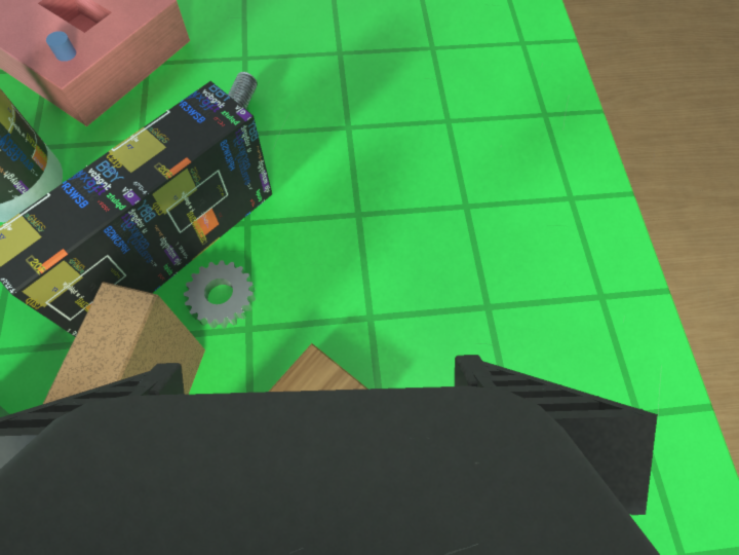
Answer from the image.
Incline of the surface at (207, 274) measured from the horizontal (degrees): 1°
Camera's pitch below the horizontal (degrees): 65°
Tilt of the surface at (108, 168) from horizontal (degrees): 0°
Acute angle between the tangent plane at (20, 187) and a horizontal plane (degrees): 90°
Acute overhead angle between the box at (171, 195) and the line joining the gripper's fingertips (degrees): 45°
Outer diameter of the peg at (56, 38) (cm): 1.0 centimetres
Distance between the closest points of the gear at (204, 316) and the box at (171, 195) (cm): 0.9 centimetres
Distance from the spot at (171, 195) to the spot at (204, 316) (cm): 5.6 centimetres
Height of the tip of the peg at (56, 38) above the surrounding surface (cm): 1.0 centimetres
